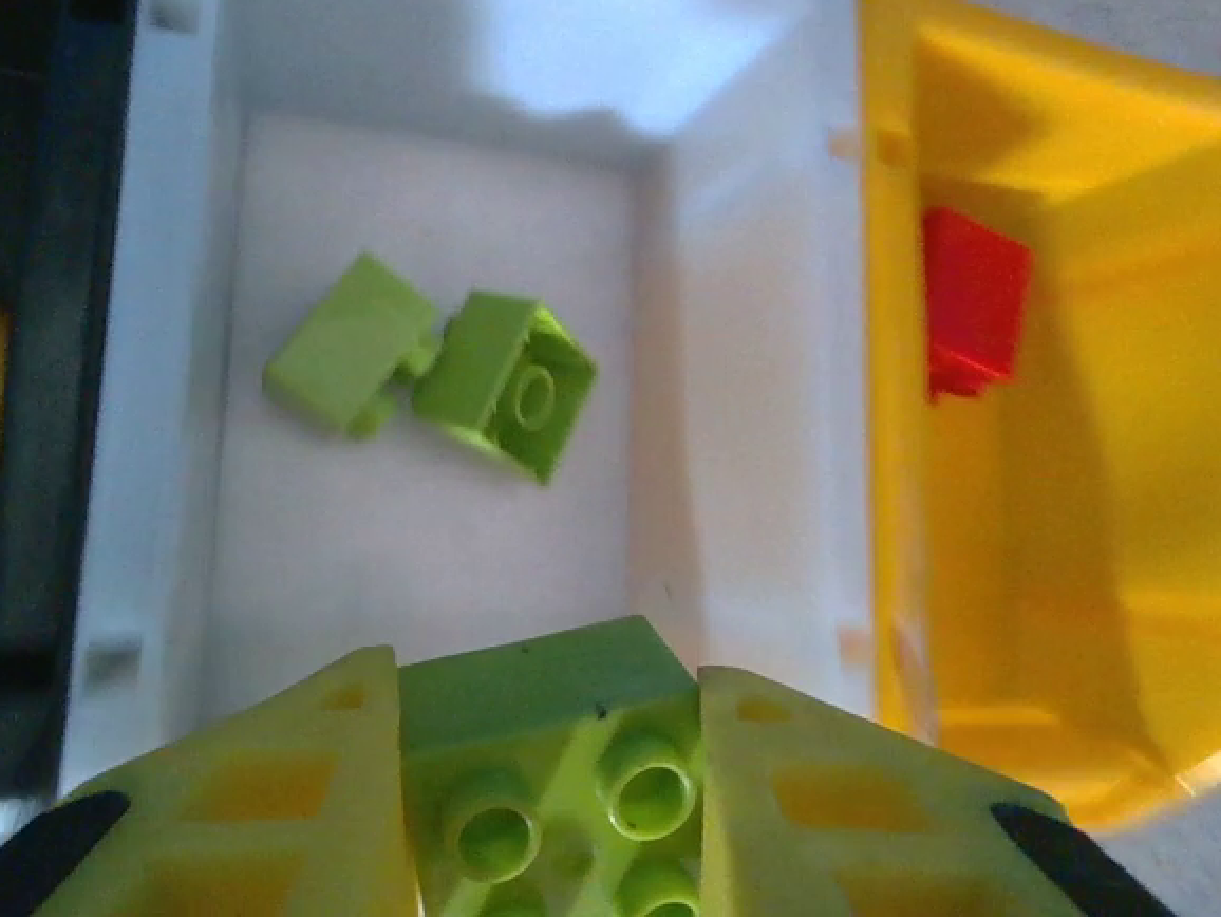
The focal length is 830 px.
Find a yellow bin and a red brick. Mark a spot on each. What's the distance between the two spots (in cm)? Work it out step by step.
Yellow bin: at (1116, 539), depth: about 22.0 cm
Red brick: at (972, 303), depth: about 20.9 cm
Difference in the image plane: about 7.7 cm
Depth difference = 22.0 - 20.9 = 1.1 cm
Total distance = sqrt(difference in the image plane^2 + depth difference^2) = sqrt(7.7^2 + 1.1^2) = 7.8 cm
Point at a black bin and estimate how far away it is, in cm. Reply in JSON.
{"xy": [70, 326], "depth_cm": 10.6}
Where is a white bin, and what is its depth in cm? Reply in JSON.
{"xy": [746, 413], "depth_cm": 16.3}
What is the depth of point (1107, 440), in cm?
22.4
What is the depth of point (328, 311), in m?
0.16
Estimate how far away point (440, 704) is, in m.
0.08
